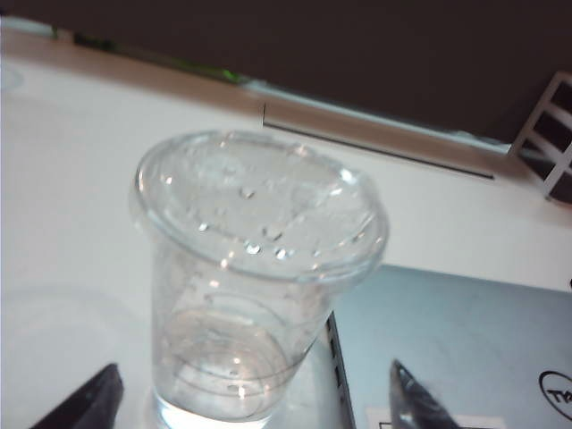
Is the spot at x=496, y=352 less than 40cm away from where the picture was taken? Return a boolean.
true
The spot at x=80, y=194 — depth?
about 34cm
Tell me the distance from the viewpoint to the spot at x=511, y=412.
about 25cm
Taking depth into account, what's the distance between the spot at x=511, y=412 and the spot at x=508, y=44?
about 58cm
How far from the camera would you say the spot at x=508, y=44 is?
about 63cm
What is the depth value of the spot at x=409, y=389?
about 9cm
